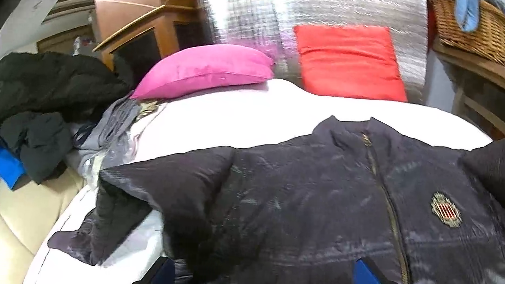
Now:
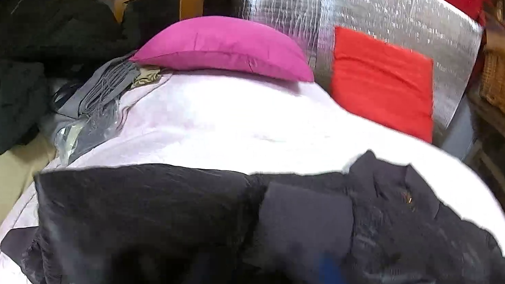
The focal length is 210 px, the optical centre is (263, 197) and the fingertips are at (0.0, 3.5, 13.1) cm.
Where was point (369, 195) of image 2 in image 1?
[328, 144]
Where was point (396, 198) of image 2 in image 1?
[354, 142]
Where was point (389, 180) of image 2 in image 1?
[348, 131]
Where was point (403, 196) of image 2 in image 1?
[360, 138]
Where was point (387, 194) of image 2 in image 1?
[345, 141]
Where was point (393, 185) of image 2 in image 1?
[351, 133]
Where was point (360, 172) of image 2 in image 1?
[319, 131]
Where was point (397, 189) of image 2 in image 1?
[354, 135]
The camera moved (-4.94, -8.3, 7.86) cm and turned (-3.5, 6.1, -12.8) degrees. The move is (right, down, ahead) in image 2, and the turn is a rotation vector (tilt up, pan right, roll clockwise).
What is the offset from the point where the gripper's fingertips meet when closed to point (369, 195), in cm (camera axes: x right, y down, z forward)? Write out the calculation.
Match in image 1: (328, 144)
Lens distortion: too large to triangulate
Depth ≈ 24.8 cm
Right of the camera ≈ 13.8 cm
Down from the camera ≈ -0.3 cm
From the fingertips = (right, down, depth) - fingertips = (13.8, -0.3, 24.8) - (0.0, 3.5, 13.1) = (13.8, -3.8, 11.7) cm
Is that point where the fingertips would close? no
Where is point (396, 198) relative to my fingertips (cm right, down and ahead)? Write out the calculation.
Match in image 1: (354, 142)
Lens distortion: too large to triangulate
Depth ≈ 24.6 cm
Right of the camera ≈ 18.2 cm
Down from the camera ≈ 0.2 cm
From the fingertips = (right, down, depth) - fingertips = (18.2, 0.2, 24.6) - (0.0, 3.5, 13.1) = (18.2, -3.3, 11.5) cm
Is that point where the fingertips would close? no
